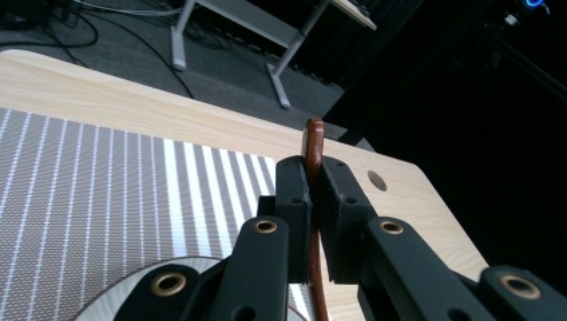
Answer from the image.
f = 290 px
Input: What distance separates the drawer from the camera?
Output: I can't find the drawer in this picture.
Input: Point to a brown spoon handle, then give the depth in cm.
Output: [312, 143], 10.5 cm
